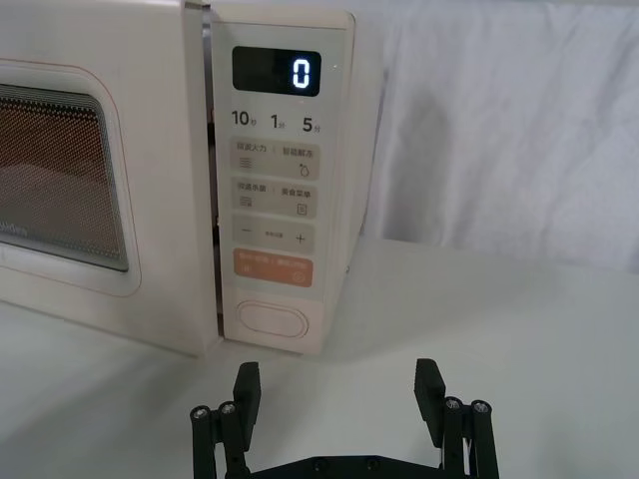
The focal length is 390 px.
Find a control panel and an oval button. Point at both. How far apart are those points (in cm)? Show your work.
Control panel: at (275, 180), depth ≈ 25.3 cm
Oval button: at (273, 318), depth ≈ 30.4 cm
Difference across the image ≈ 9.9 cm
Depth difference = 30.4 − 25.3 = 5.1 cm
Total distance = √(difference across the image² + depth difference²) = √(9.9² + 5.1²) = 11.1 cm
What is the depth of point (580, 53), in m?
0.480
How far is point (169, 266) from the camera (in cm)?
28.9
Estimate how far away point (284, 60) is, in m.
0.221
